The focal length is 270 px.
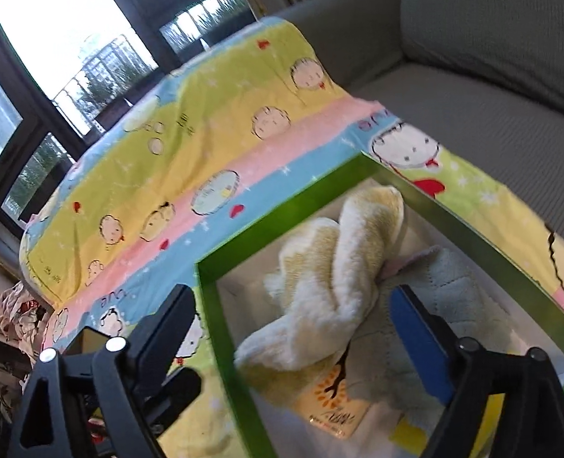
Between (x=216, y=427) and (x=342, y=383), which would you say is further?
(x=216, y=427)

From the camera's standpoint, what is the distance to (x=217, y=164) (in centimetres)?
51.5

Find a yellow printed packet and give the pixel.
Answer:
(338,408)

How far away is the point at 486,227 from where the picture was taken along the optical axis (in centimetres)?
21.3

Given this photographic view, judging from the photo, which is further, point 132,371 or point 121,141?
point 121,141

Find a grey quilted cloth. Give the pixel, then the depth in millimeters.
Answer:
(445, 297), 153 millimeters

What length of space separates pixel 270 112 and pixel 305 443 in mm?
528

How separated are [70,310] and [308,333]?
0.683 metres

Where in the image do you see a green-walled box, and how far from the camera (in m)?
(222, 350), 0.192 m

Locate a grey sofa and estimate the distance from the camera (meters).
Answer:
(493, 93), 0.327 meters

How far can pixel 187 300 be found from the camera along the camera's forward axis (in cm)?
10.8

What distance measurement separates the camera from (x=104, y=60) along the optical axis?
2.839ft

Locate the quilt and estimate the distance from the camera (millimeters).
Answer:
(187,155), 516 millimeters

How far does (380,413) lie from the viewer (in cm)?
15.5

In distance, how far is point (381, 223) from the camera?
20.2 cm

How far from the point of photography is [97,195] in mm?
519

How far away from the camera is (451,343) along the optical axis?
0.217 feet

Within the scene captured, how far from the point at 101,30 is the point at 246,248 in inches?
50.05

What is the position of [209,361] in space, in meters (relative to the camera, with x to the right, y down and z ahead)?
(-0.080, 0.145, 0.267)

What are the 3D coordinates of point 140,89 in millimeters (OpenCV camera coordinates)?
(-676, -638, 1032)

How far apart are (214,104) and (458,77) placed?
497 mm

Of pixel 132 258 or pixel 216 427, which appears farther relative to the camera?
pixel 132 258
